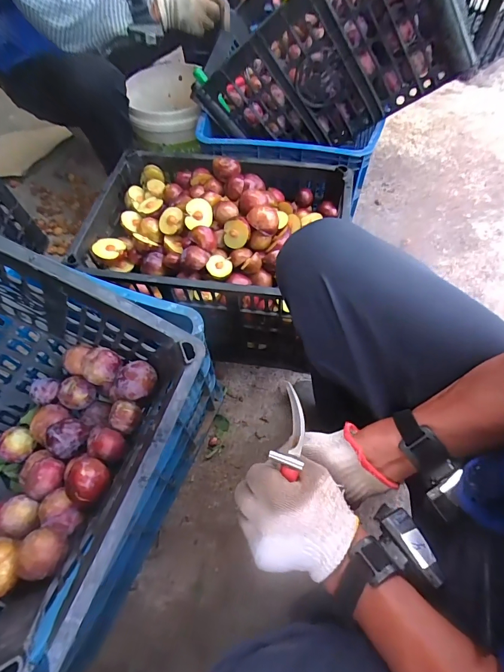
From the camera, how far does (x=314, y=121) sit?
31.68 inches

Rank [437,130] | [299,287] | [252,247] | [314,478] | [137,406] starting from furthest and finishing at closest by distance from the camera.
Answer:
[437,130], [252,247], [137,406], [299,287], [314,478]

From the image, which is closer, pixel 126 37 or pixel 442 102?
pixel 126 37

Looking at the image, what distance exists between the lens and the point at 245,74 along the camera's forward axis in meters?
0.756

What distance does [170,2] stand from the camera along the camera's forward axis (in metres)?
0.745

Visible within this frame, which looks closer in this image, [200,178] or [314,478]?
[314,478]

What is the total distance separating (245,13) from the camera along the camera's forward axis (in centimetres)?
94.7

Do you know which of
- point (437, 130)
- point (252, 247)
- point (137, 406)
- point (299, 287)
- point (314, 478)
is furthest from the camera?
point (437, 130)

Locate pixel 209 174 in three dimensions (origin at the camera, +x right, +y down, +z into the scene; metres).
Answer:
(-0.089, -0.337, 0.763)

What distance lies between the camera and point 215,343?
875 mm

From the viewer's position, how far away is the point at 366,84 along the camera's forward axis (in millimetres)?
718

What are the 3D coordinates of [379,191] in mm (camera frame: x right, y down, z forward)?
(383, -434, 1101)

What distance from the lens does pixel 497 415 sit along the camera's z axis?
328mm

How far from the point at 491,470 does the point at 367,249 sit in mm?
248

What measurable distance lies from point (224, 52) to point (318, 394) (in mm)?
869

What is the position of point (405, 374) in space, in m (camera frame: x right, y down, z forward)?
(0.167, 0.041, 0.398)

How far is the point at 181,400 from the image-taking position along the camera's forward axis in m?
0.407

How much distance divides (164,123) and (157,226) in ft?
1.252

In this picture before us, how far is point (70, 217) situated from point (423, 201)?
1054 mm

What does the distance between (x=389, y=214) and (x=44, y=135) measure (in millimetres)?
1174

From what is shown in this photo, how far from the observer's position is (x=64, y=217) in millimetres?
1115

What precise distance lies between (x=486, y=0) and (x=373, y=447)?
1642 mm
